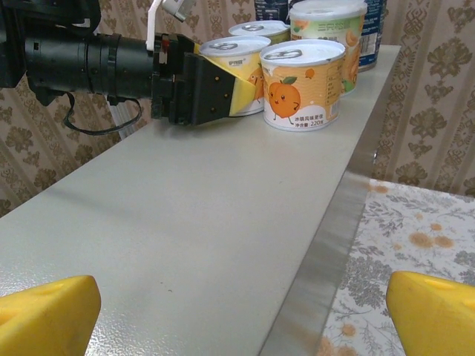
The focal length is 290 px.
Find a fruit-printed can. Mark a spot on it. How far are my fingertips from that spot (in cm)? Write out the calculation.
Where the fingertips would meet: at (243, 288), depth ≈ 9.3 cm
Fruit-printed can: at (300, 70), depth ≈ 23.1 cm
Forward = object depth − fingertip depth = 23.1 − 9.3 = 13.8 cm
Right of the fingertips ≈ 4.8 cm
Down from the fingertips ≈ -12.2 cm
Distance = √(forward² + right² + down²) = √(13.8² + 4.8² + (-12.2)²) = 19.0 cm
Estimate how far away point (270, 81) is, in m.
0.252
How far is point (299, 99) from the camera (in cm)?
24.6
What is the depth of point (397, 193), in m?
0.683
